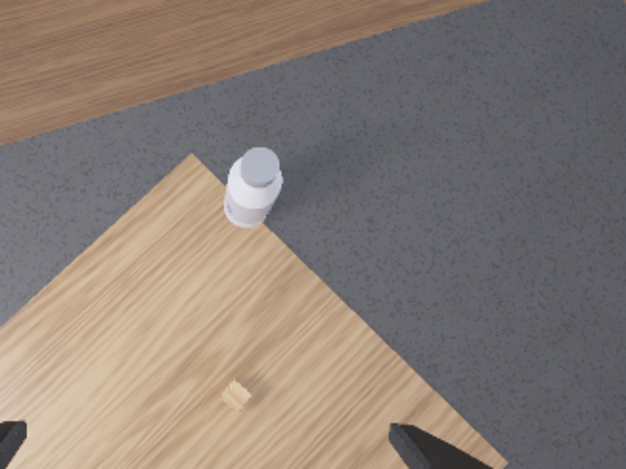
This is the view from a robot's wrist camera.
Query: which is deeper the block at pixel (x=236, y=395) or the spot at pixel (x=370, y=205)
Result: The spot at pixel (x=370, y=205).
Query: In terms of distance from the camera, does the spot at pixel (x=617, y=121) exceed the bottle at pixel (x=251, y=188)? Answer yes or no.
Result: Yes.
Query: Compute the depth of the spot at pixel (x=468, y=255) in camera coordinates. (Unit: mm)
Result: Around 545 mm.
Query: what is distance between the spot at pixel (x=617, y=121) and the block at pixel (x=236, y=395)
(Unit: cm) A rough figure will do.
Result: Around 49 cm.
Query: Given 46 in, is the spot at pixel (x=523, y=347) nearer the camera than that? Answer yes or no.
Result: Yes.
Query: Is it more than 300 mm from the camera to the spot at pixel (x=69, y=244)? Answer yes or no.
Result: Yes.
